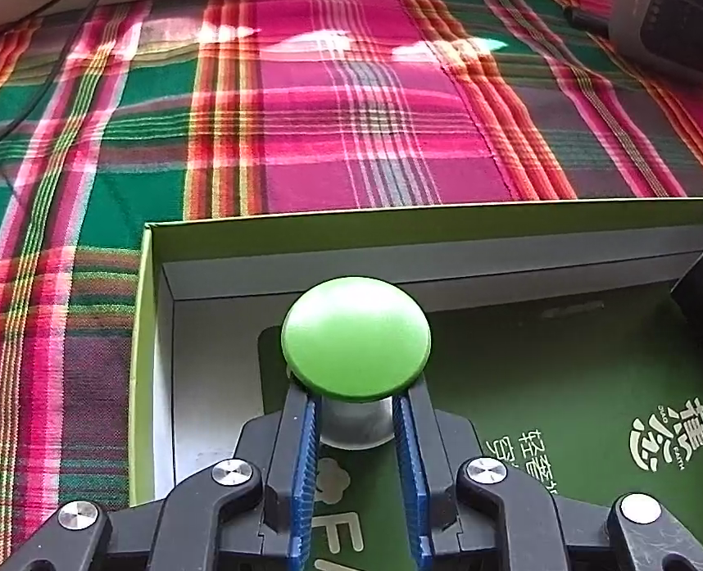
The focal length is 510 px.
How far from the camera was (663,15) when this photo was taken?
254 mm

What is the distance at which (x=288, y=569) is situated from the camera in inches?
2.64

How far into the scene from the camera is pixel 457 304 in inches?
6.27

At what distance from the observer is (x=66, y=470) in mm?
116

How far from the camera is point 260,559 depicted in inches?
2.62

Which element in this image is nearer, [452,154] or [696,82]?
[452,154]

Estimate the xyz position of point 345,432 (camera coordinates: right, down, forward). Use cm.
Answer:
(-0.1, 3.6, 12.0)

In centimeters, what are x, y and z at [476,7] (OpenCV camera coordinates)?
(8.7, -19.0, 30.3)

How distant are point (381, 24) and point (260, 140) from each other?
5.19 inches

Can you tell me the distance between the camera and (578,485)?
12.9 cm

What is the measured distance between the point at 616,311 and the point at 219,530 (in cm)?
15.3

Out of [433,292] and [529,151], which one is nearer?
[433,292]

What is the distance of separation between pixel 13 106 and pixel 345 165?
0.167m

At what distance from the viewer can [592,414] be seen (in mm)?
142

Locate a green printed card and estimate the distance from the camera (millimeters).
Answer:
(583, 425), 140 millimeters

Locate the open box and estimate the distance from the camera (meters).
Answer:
[436,224], 0.140 meters

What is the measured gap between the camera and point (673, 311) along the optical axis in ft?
0.551

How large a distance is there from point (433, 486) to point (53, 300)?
0.425 feet

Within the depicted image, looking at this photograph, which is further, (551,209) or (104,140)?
(104,140)
